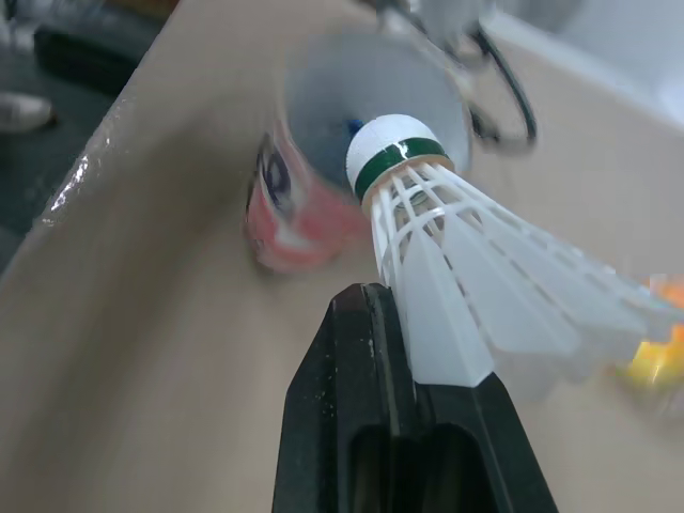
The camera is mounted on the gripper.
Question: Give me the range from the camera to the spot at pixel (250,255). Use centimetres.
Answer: Around 25.0 centimetres

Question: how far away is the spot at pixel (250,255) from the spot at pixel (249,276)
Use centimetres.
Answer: Around 1.3 centimetres

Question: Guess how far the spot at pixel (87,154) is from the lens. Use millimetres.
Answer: Around 239 millimetres

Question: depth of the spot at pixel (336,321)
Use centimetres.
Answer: Around 6.9 centimetres

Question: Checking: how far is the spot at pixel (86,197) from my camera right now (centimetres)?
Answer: Around 23.0 centimetres

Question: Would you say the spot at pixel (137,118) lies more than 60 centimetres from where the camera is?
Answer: No

